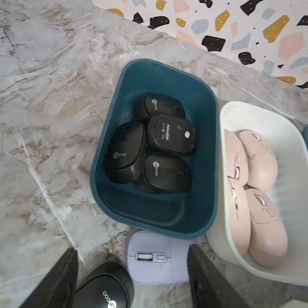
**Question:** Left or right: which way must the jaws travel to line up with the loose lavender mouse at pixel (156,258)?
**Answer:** Right, that's it.

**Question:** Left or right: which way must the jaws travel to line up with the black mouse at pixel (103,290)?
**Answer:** Left, that's it.

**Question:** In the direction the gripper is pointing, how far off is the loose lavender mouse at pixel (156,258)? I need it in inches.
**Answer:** That'd be 3.1 in.

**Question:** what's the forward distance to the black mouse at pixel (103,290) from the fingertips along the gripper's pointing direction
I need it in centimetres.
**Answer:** Approx. 5.2 cm.

